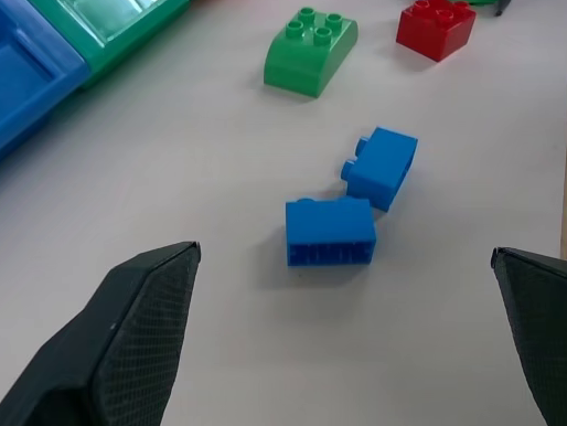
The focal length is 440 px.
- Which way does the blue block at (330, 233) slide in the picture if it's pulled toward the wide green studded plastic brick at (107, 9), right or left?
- left
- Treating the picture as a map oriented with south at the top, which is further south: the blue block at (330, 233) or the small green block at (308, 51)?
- the small green block
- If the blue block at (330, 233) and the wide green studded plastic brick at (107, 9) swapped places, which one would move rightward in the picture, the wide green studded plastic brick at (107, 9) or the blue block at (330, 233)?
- the wide green studded plastic brick
